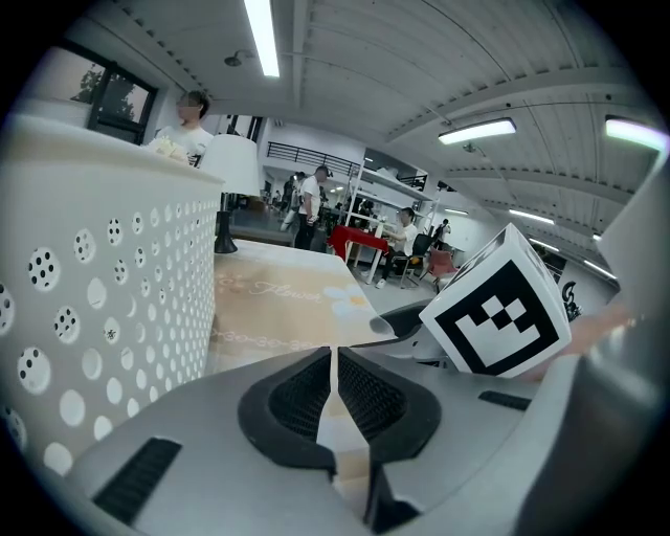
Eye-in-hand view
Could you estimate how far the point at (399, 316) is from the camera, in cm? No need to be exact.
19 centimeters.
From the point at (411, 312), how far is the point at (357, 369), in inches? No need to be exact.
5 inches.
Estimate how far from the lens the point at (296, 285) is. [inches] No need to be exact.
16 inches.
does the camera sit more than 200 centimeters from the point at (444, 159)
Yes.
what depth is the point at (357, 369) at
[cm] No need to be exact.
8 centimeters.
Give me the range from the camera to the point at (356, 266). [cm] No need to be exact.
315 centimeters.
